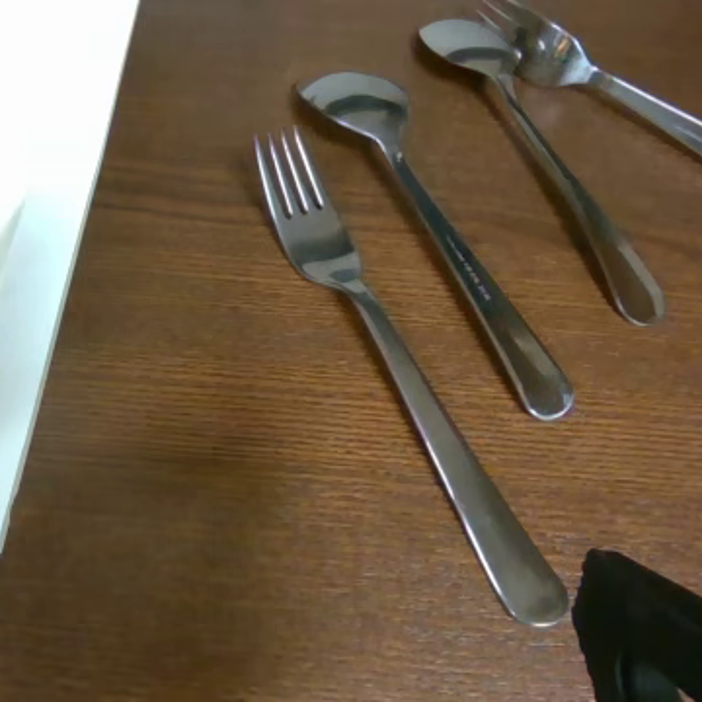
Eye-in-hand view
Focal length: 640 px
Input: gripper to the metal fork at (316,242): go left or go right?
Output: right
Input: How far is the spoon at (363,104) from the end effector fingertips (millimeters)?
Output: 247 mm
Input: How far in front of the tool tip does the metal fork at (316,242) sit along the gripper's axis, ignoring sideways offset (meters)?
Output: 0.171 m
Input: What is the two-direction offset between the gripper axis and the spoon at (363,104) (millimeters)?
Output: 42 mm to the right, 53 mm up
